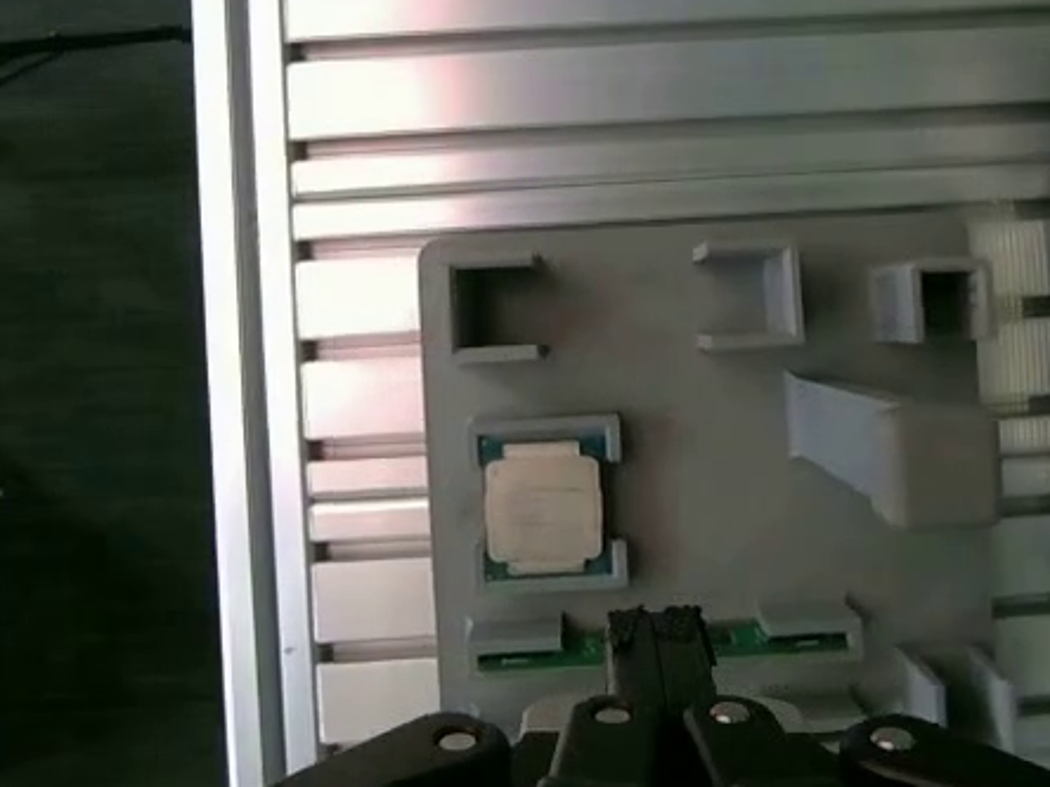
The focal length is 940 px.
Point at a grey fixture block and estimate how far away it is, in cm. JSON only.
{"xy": [921, 459], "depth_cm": 22.8}
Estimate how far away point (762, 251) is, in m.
0.340
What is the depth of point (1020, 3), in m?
0.381
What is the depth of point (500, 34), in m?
0.379
